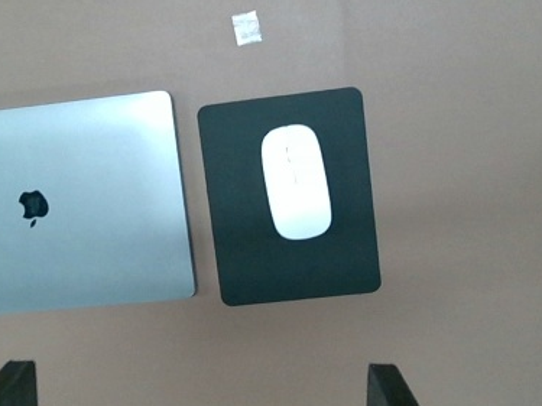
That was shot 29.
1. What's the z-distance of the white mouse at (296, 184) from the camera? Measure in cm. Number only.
56
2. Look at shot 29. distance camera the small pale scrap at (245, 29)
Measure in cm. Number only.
54
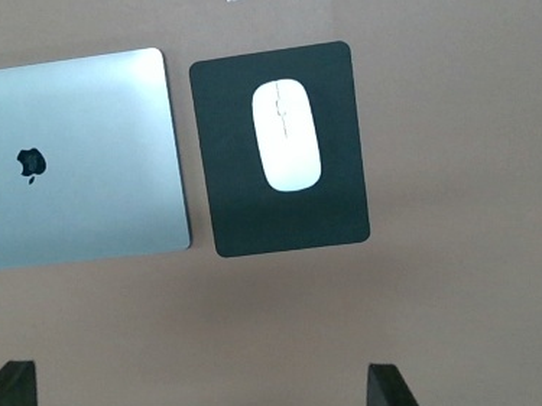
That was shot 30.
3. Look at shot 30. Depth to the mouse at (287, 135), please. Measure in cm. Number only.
57
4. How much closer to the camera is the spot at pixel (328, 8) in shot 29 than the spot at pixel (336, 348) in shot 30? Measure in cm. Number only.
9
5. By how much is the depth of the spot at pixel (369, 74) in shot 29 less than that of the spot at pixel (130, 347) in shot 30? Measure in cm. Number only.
8
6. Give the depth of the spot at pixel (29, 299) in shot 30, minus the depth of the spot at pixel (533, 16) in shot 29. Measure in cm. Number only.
8
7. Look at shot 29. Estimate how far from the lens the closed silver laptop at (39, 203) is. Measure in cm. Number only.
56
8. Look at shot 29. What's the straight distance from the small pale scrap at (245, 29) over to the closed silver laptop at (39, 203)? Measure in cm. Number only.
27
